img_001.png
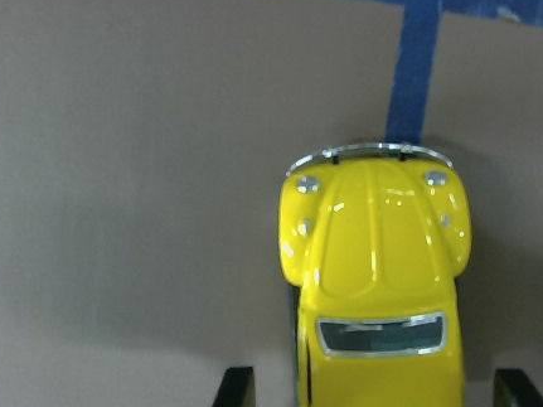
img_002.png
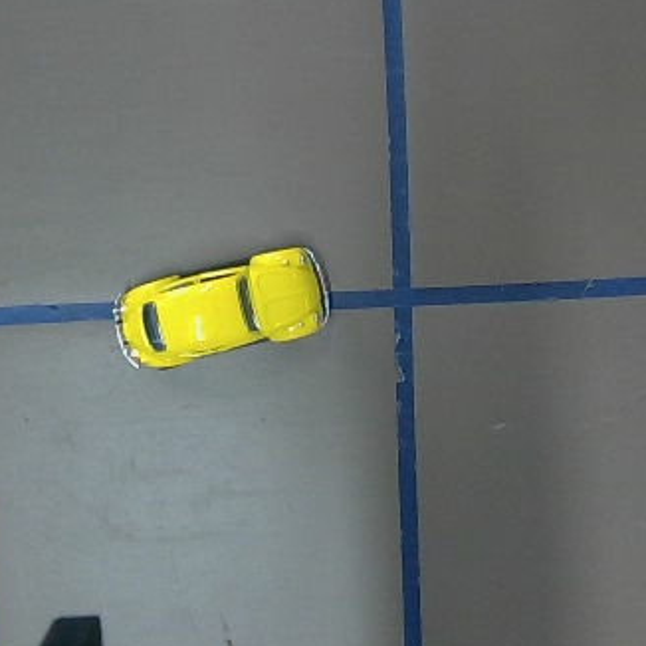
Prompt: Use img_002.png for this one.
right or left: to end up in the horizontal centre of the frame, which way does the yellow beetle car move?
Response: right

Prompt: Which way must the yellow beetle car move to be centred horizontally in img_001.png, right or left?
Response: left

